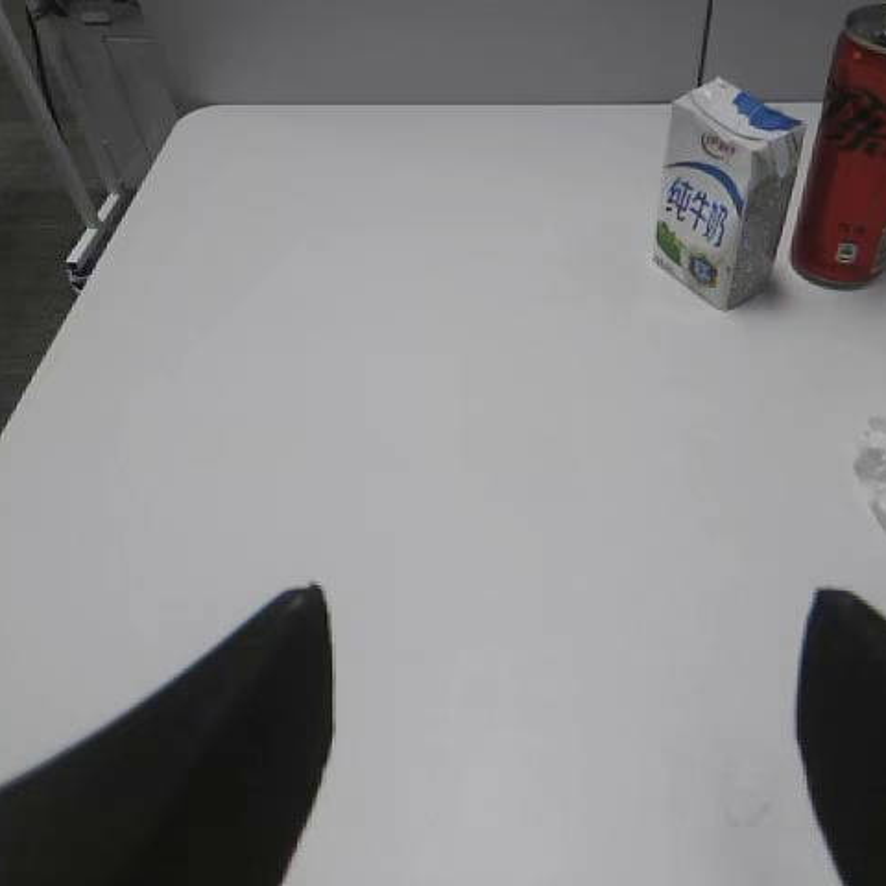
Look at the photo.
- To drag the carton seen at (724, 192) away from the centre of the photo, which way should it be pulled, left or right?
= right
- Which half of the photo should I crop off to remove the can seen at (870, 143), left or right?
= right
